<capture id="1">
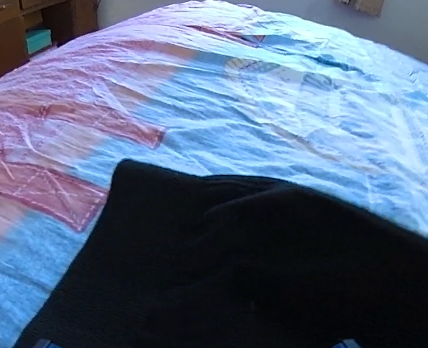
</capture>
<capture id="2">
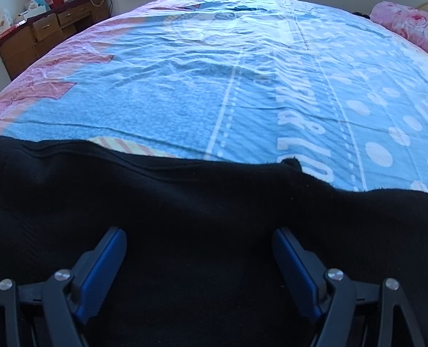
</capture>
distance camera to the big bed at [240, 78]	24.1 cm.
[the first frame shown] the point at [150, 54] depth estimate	47.5 cm.
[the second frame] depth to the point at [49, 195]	10.5 cm.
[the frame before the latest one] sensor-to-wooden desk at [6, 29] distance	130.7 cm.
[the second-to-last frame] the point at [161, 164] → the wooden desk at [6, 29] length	164.8 cm.
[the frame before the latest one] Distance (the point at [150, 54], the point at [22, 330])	43.6 cm.
